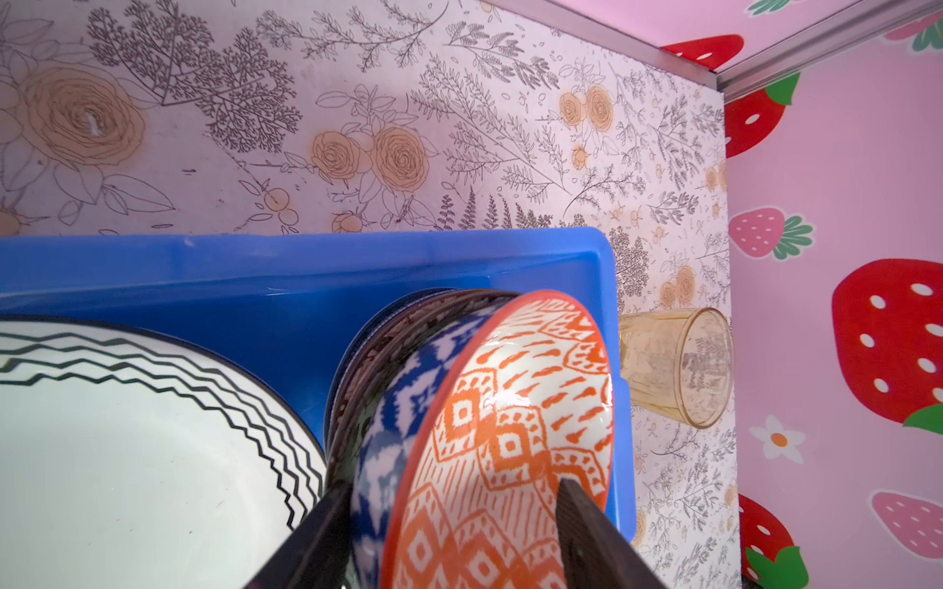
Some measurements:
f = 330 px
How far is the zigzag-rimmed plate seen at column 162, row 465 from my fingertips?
137 mm
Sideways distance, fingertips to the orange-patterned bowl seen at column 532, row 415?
right 32 mm
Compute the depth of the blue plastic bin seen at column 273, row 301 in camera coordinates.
177 mm
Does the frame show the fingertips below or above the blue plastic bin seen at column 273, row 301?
below
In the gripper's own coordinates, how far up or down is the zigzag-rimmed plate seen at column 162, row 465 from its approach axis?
down 33 mm
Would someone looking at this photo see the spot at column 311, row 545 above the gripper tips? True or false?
false
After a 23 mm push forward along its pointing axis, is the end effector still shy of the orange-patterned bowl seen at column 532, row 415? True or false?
true
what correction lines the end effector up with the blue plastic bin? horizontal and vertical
left 97 mm and up 12 mm
